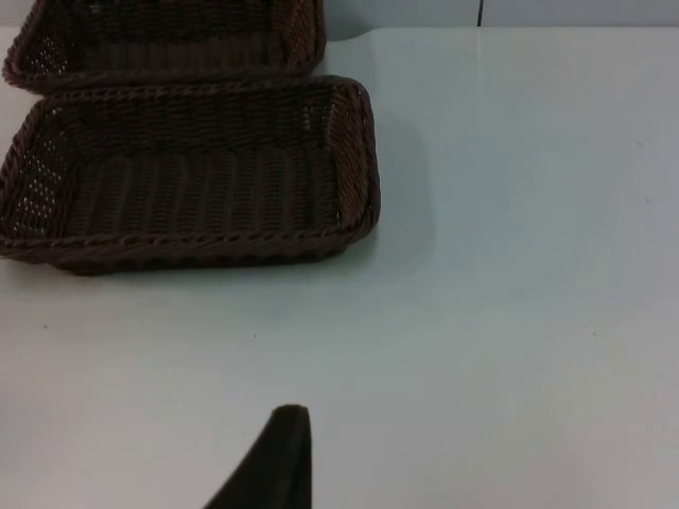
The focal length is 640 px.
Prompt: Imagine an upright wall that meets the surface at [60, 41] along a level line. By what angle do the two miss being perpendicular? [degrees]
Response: 76

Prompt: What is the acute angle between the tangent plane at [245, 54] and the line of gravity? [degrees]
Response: 88

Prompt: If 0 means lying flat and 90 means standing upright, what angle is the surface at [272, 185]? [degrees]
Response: 1

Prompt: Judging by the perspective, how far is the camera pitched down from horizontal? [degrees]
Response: 48

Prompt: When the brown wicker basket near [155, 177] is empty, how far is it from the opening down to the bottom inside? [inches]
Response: 2.0

